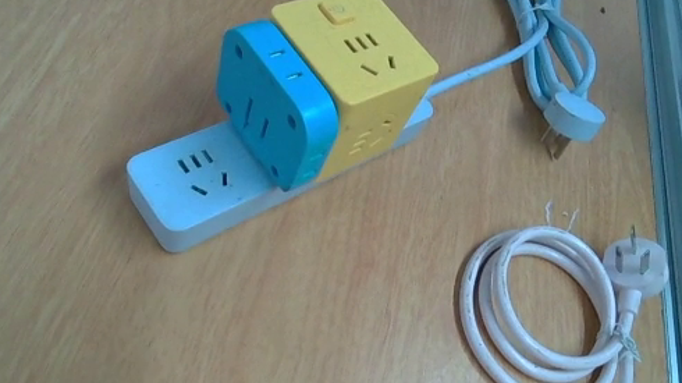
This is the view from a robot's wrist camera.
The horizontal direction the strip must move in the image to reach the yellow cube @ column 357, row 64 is right.
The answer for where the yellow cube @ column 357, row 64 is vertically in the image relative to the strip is up.
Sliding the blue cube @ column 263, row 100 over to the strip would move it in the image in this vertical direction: down.
